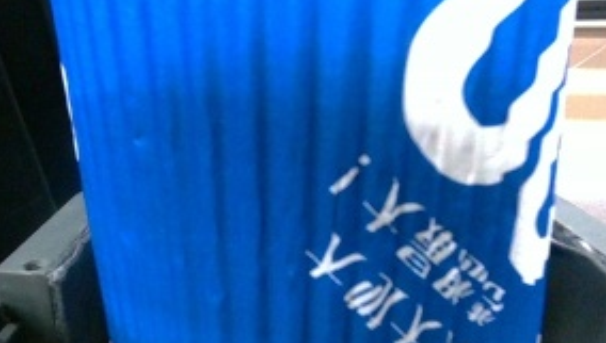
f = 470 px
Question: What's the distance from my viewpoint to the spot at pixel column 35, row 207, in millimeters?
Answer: It's roughly 1129 mm from the lens.

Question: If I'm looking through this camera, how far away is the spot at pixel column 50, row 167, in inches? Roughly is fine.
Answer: Estimated at 46 in.

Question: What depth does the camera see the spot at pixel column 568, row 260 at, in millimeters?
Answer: Looks like 73 mm.

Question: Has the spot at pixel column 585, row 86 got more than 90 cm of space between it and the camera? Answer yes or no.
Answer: Yes.

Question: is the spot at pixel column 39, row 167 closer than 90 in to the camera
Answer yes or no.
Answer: Yes.

